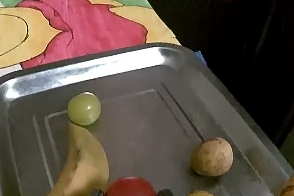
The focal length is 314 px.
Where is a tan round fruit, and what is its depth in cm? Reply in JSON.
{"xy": [211, 156], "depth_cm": 20.5}
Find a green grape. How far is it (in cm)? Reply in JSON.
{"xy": [84, 108], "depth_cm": 23.5}
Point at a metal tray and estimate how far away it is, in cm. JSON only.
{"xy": [26, 91], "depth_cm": 26.4}
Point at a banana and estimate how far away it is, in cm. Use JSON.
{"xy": [81, 171], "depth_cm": 18.2}
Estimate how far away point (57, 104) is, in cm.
25.9
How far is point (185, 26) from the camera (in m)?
0.827
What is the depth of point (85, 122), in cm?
23.9
